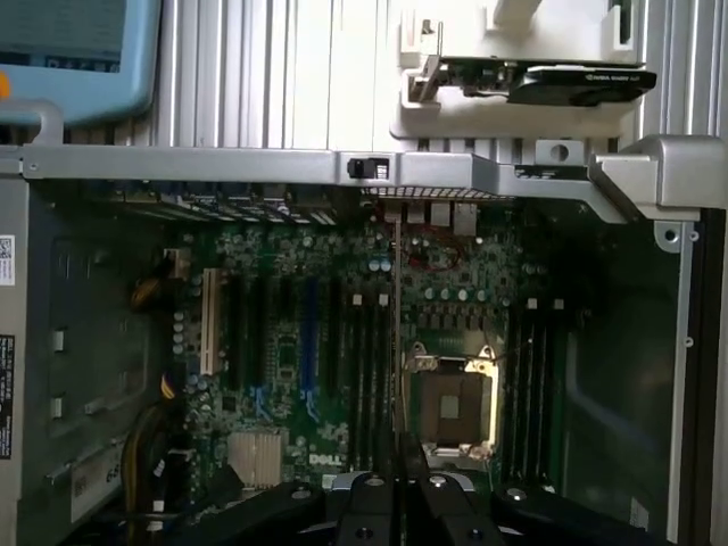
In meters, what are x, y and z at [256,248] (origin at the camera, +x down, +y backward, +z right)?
(-0.025, -0.375, -0.089)

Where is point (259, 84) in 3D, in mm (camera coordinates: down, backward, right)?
(-168, -386, -89)

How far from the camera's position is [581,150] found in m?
0.226

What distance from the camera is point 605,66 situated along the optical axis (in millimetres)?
303

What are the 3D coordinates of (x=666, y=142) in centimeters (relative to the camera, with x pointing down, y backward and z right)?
(-6.5, -21.1, 14.5)

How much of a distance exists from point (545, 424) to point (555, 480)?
1.81 inches

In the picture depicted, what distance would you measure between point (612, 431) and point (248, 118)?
1.204ft

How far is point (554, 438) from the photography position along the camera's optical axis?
1.187 ft

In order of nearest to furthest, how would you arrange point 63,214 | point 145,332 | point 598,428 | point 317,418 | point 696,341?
point 696,341 < point 63,214 < point 598,428 < point 145,332 < point 317,418

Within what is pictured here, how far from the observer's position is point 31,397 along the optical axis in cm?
23.6

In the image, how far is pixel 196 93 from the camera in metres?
0.387

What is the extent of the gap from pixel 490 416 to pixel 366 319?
13.0 cm

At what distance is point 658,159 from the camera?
0.697 ft

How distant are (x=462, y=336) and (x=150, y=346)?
0.823 ft

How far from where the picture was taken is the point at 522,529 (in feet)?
0.309

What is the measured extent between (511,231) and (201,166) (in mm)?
248

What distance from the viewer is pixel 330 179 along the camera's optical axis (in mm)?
218

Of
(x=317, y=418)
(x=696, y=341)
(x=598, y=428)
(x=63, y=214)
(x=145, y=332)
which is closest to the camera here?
(x=696, y=341)

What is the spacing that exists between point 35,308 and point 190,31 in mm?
279

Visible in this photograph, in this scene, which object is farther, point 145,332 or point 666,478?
point 145,332

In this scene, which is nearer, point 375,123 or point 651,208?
point 651,208

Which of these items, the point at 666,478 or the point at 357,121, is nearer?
the point at 666,478

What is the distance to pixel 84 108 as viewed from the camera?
0.356 metres
